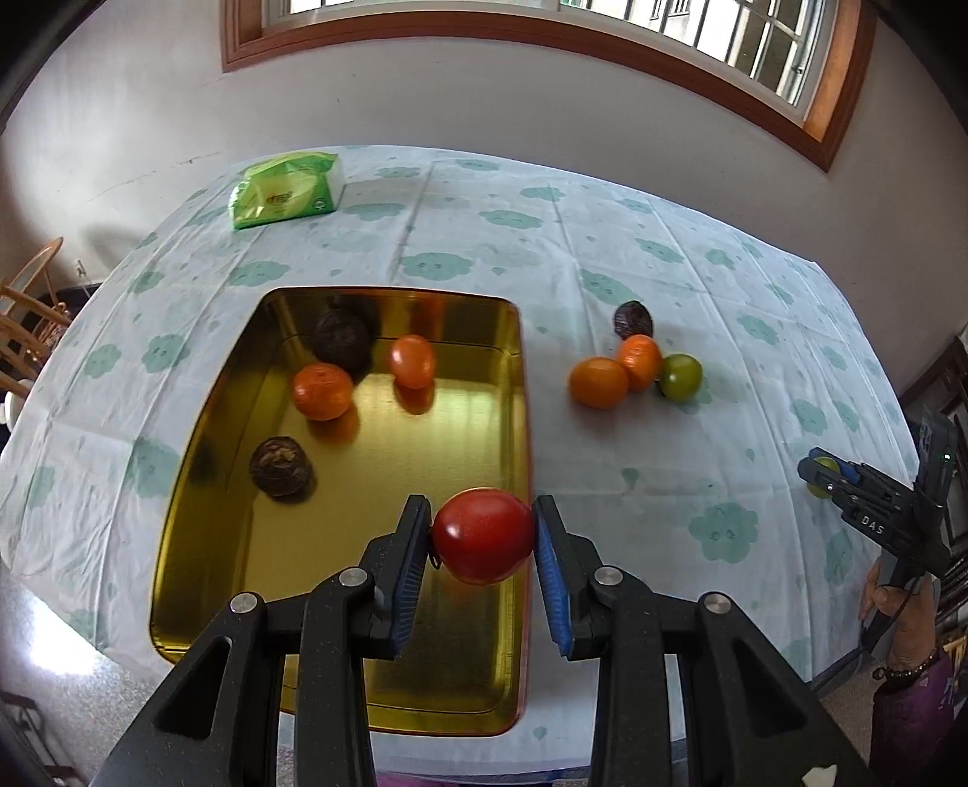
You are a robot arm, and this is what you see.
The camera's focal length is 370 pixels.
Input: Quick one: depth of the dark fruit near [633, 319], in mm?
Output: About 270 millimetres.
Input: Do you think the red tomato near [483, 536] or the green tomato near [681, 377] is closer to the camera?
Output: Pretty sure it's the red tomato.
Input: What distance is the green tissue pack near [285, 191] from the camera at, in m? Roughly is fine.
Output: Depth: 0.33 metres.
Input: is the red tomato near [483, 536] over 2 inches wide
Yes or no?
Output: no
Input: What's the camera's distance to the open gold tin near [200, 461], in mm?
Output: 158 millimetres from the camera.
